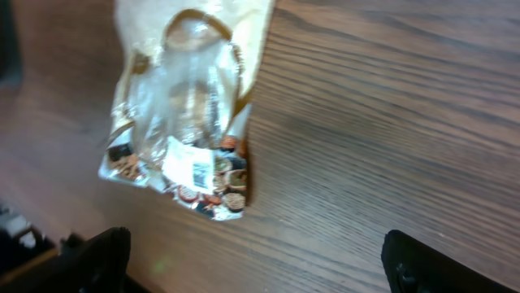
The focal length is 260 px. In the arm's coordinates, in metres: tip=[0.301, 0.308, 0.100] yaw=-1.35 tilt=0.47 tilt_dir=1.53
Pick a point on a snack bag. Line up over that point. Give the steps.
Snack bag: pixel (177, 153)
Spot straight below the gripper: (325, 152)
Offset right in the picture ~ -0.114 m
Offset up in the picture ~ -0.010 m
Picture right, in the arm's axes = (cos(yaw), sin(yaw)) = (cos(-1.35), sin(-1.35)) = (0.219, -0.976)
Picture up, in the arm's axes = (-sin(yaw), cos(yaw)) = (0.976, 0.219)
Move = offset right * picture right + offset up * picture up = -0.114 * (0.219, -0.976) + (-0.010) * (0.976, 0.219) = (-0.035, 0.109) m
Target = tip + move = (0.301, 0.308) + (-0.035, 0.109) = (0.266, 0.417) m
Length of the move = sqrt((-0.035)**2 + 0.109**2) = 0.114 m
Lined up already (within 0.02 m)? 0.114 >= 0.02, so no
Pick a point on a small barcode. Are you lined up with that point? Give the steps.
Small barcode: pixel (201, 168)
Spot straight below the gripper: (325, 152)
Offset right in the picture ~ -0.090 m
Offset up in the picture ~ -0.019 m
Picture right, in the arm's axes = (cos(yaw), sin(yaw)) = (cos(-1.35), sin(-1.35)) = (0.219, -0.976)
Picture up, in the arm's axes = (-sin(yaw), cos(yaw)) = (0.976, 0.219)
Move = offset right * picture right + offset up * picture up = -0.090 * (0.219, -0.976) + (-0.019) * (0.976, 0.219) = (-0.038, 0.084) m
Target = tip + move = (0.301, 0.308) + (-0.038, 0.084) = (0.263, 0.392) m
Length of the move = sqrt((-0.038)**2 + 0.084**2) = 0.092 m
Lined up (within 0.02 m)? 0.092 >= 0.02, so no
